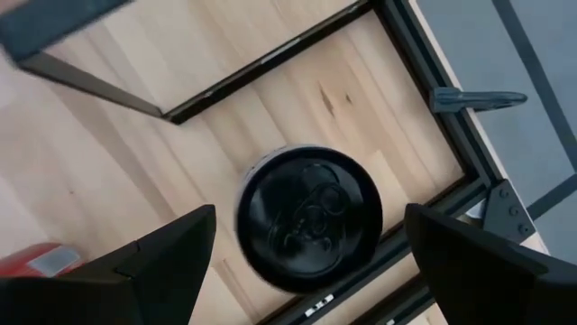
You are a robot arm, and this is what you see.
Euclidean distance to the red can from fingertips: 22 centimetres
